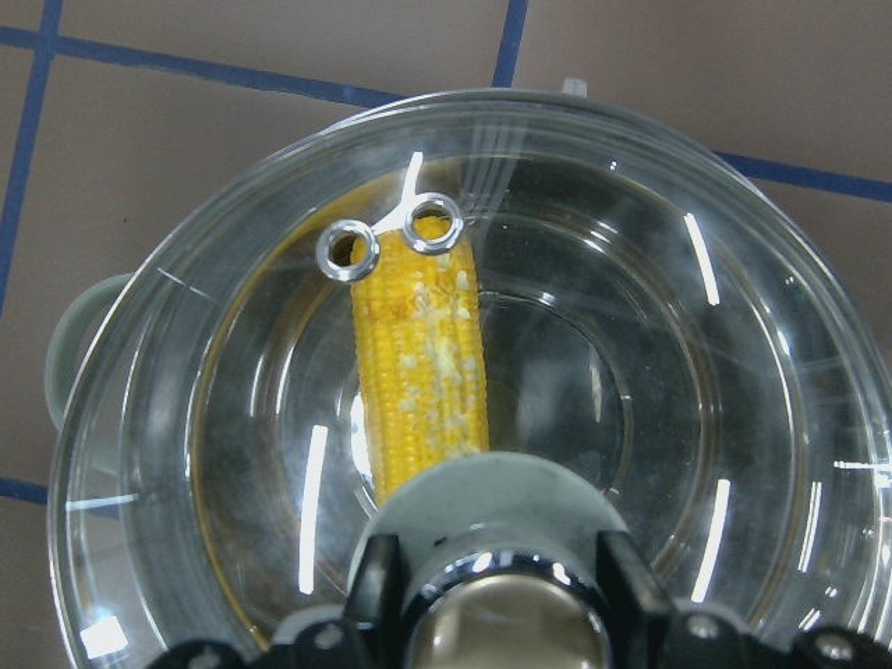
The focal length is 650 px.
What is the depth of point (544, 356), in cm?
29.8
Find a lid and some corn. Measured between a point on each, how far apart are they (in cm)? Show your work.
Lid: at (669, 349), depth: about 26.2 cm
Corn: at (420, 377), depth: about 24.2 cm
Offset across the image: about 10.0 cm
Depth offset = 26.2 - 24.2 = 2.0 cm
Total distance = sqrt(offset across the image^2 + depth offset^2) = sqrt(10.0^2 + 2.0^2) = 10.2 cm
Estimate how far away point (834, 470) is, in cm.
20.6
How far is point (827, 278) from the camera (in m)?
0.193
